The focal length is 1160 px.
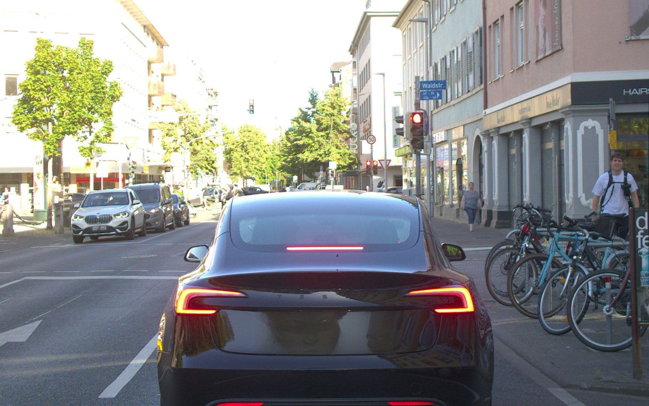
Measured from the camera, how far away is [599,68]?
27132 mm

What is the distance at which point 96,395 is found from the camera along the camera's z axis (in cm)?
842

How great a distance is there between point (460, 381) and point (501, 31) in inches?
1346

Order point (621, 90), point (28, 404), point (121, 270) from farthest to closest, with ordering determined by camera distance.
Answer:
point (621, 90) > point (121, 270) > point (28, 404)

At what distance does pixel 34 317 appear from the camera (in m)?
13.5

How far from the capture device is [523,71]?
114ft

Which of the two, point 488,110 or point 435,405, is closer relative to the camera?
point 435,405

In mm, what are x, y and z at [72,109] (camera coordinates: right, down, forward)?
(-9443, -3344, 43831)

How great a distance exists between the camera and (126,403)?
8.09 meters

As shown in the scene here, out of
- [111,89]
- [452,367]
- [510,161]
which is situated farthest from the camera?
[111,89]

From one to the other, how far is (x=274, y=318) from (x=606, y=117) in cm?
2255

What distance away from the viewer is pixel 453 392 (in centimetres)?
566

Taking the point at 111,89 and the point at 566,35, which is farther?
the point at 111,89

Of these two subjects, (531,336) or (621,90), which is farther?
(621,90)

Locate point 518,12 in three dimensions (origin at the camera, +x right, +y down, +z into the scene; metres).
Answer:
(6.01, -5.66, 35.43)

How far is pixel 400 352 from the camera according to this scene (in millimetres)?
5666

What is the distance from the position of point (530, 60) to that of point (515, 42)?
6.11ft

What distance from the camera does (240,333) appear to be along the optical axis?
18.8ft

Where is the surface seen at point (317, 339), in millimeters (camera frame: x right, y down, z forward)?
(-25, 690, 5724)

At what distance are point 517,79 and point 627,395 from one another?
1118 inches

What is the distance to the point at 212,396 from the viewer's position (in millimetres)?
5634

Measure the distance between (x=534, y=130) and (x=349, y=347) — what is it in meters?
27.7

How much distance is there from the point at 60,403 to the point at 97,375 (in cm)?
118
